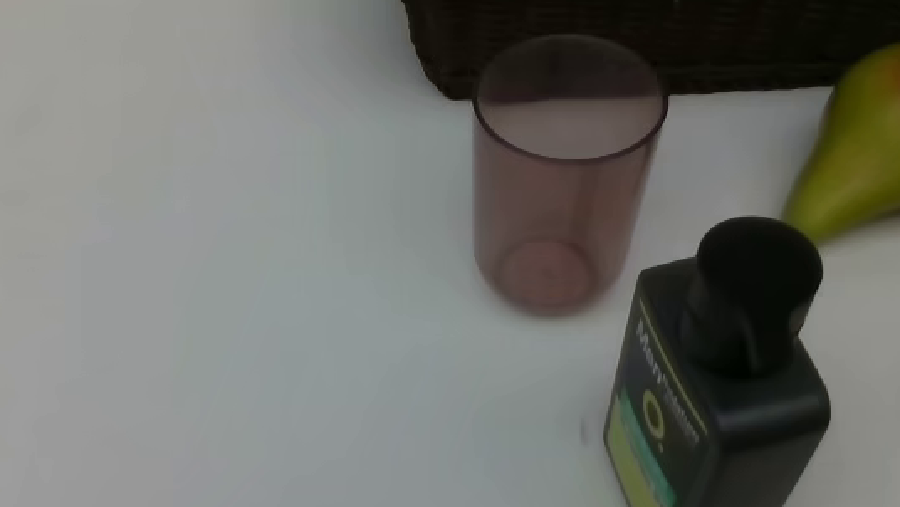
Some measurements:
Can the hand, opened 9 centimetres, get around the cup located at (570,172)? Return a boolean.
True

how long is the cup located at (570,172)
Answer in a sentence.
The object referred to as the cup located at (570,172) is roughly 10.5 centimetres long.

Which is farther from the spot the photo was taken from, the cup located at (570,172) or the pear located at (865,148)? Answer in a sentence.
Checking the cup located at (570,172) against the pear located at (865,148), the farther from the camera turns out to be the pear.

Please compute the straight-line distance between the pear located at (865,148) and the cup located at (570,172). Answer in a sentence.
Taking depth into account, the pear located at (865,148) and the cup located at (570,172) are 14.1 centimetres apart.

